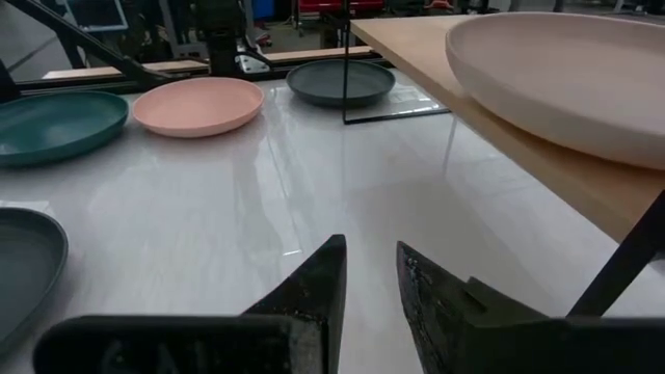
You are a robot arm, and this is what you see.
Query: Does reaching the beige plate at column 562, row 68 mean moving the hand left or right?
Result: right
Query: As the gripper's camera sees it, which way, up or down, to aim at the beige plate at column 562, row 68?
Result: up
Query: How far to go forward till I'm level with the beige plate at column 562, row 68? Use m.
Result: 0.180
